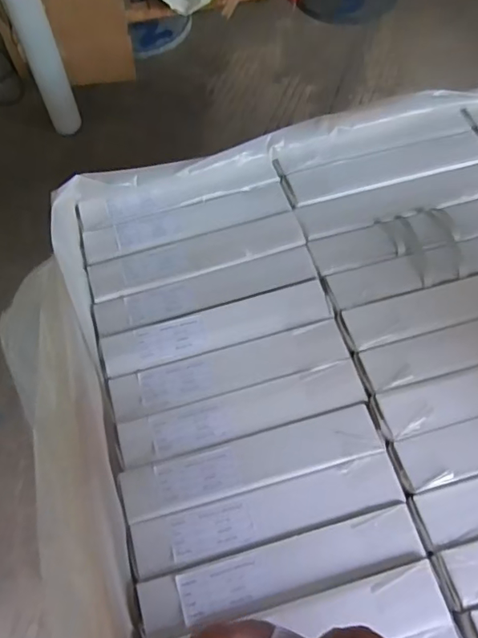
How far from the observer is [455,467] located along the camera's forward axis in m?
0.60

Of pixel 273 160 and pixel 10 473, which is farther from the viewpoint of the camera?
pixel 10 473

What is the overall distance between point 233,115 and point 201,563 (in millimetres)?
1651

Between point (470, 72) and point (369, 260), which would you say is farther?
point (470, 72)

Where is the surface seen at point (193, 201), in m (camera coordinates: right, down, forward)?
(-0.071, -0.182, 0.783)

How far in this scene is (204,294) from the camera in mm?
700

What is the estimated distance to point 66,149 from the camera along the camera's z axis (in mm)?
1873

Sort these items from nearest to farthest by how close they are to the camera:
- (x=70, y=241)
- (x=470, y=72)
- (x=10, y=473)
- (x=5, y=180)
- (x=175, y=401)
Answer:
(x=175, y=401)
(x=70, y=241)
(x=10, y=473)
(x=5, y=180)
(x=470, y=72)

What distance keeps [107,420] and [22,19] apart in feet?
4.73

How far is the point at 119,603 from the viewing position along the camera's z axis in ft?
1.79

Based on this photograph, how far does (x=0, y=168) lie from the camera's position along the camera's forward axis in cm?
179.1

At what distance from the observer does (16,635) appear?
121.9cm

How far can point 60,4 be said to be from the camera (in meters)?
1.72

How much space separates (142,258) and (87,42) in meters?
1.48

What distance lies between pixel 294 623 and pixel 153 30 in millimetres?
2151

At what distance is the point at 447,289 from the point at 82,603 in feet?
1.99

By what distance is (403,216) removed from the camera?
0.77 m

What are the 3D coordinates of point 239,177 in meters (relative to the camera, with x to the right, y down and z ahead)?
(0.000, -0.220, 0.790)

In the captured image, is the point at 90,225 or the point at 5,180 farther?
the point at 5,180

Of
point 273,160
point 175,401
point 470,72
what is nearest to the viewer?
point 175,401

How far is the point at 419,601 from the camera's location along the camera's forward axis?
54.0 cm

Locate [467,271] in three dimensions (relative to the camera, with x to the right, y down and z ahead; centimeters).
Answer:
(31.1, -6.6, 72.0)

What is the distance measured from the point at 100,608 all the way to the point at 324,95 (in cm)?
186.5
